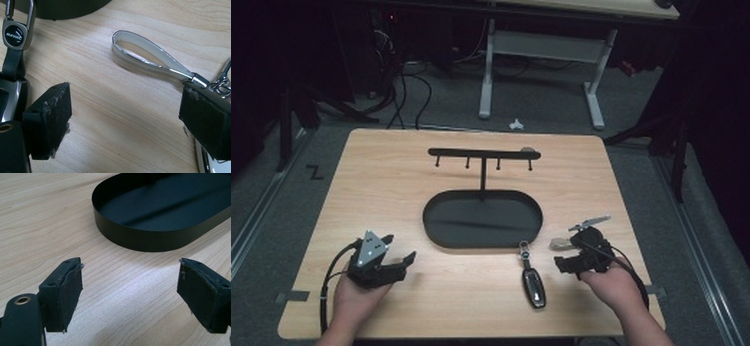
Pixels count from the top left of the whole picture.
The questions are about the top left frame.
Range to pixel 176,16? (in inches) 6.0 inches
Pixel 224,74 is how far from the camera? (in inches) 5.5 inches
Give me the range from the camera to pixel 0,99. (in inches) 4.7 inches
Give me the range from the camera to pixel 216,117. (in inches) 2.7 inches
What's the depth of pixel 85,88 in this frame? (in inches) 5.5 inches
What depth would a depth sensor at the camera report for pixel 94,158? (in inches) 5.2 inches
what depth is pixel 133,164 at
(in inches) 5.2 inches
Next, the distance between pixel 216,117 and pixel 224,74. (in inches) 3.6 inches
